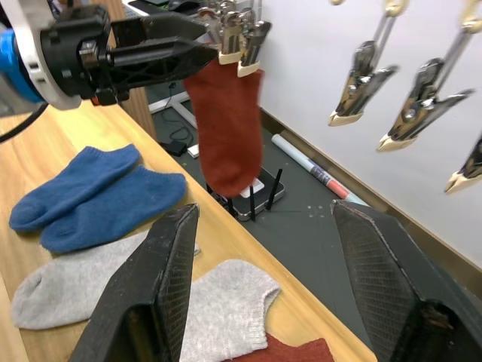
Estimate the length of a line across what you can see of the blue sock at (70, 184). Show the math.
Actual size ~ 16.5 cm
Edges: (11, 225), (124, 147)
Apparent size = sqrt((124 - 11)**2 + (225 - 147)**2) = 137 px
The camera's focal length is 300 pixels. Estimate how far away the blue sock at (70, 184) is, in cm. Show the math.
Depth = focal length * actual size / apparent size = 300 * 16.5 / 137 = 36.1 cm
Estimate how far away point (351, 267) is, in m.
0.092
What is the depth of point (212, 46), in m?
0.208
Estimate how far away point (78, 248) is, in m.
0.316
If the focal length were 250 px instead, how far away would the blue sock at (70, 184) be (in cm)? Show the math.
Depth = focal length * actual size / apparent size = 250 * 16.5 / 137 = 30.1 cm
